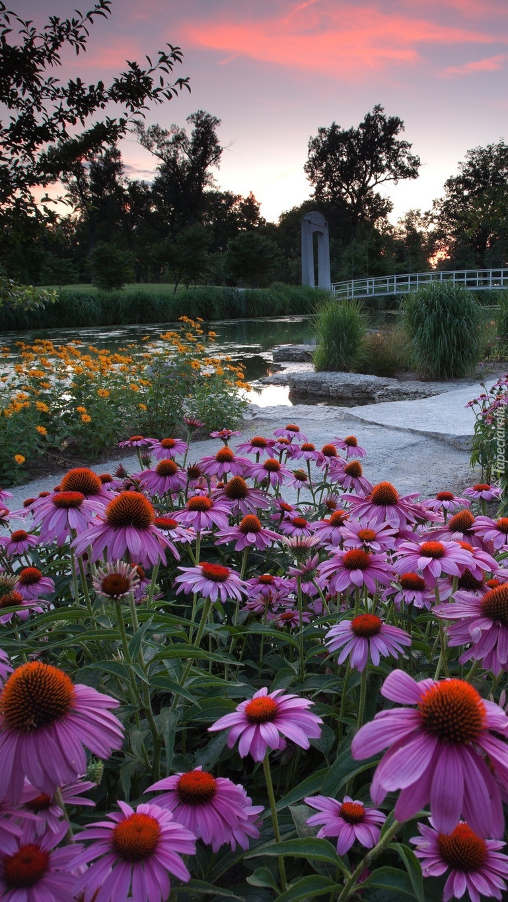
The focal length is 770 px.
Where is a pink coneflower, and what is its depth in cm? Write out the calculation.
Pixel: (209, 807)
Endpoints: (158, 781), (258, 832)
Apparent size = sqrt((258 - 158)^2 + (832 - 781)^2) = 112 px
Physical size ≈ 9.0 cm
Depth = focal length * physical size / apparent size = 770 * 9.0 / 112 = 61.9 cm
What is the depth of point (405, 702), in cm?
57.1
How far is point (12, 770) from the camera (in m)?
0.573
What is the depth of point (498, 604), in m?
0.632
